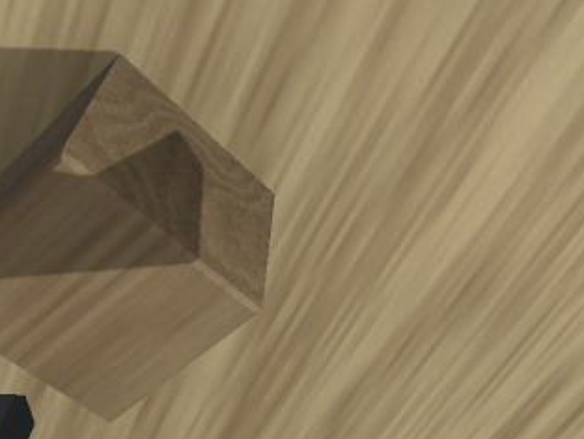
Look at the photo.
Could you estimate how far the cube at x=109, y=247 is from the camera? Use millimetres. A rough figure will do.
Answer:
129 millimetres
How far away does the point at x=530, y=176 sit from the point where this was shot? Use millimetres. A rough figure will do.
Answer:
166 millimetres
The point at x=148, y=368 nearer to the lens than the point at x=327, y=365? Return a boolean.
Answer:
true
